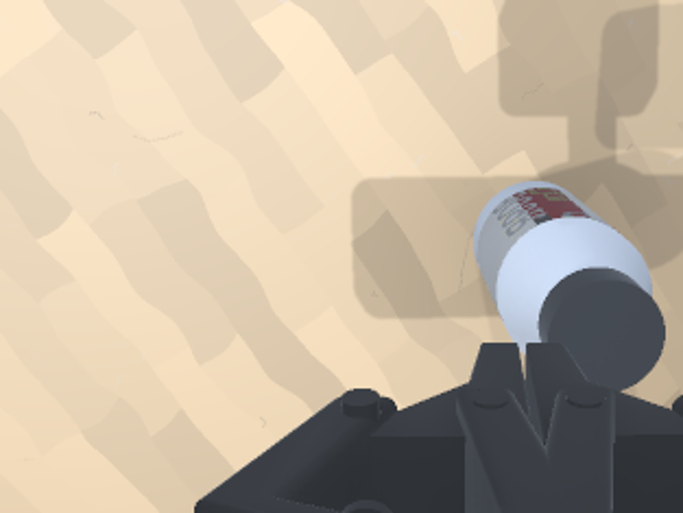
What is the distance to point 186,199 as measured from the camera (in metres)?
0.325

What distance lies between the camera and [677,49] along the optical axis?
1.002 ft

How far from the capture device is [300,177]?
321 millimetres

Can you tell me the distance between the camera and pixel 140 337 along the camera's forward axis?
1.108ft

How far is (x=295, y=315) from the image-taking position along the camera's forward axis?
33.4 centimetres

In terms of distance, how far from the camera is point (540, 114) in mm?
313

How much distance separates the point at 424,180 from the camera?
320mm

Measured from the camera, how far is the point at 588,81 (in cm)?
30.9

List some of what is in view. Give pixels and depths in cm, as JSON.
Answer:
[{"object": "bottle", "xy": [570, 282], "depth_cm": 22.1}]
